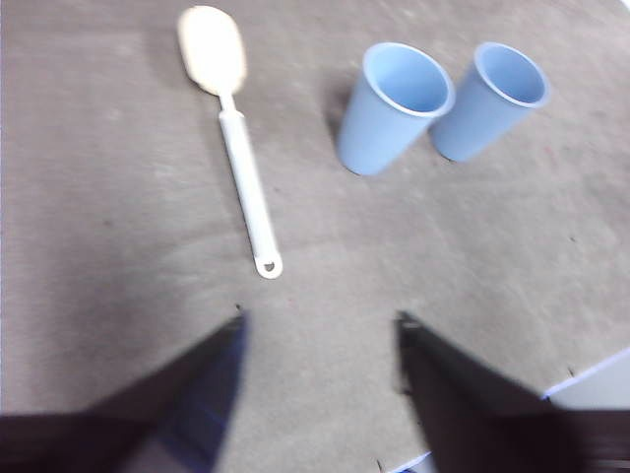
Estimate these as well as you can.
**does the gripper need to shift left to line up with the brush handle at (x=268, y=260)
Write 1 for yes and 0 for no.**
1

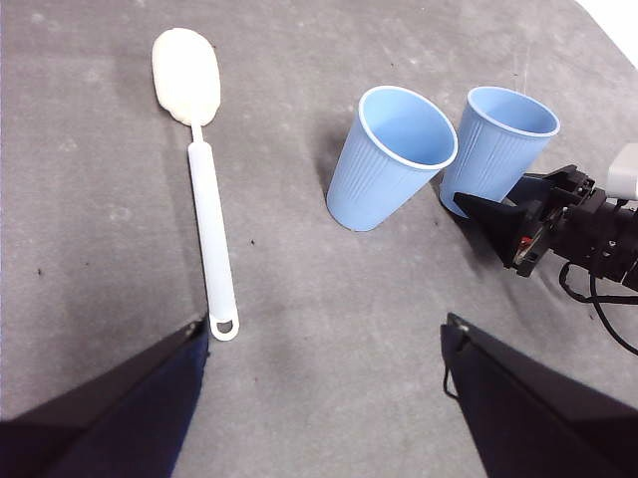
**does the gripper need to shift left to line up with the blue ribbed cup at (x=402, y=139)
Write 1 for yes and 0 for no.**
0

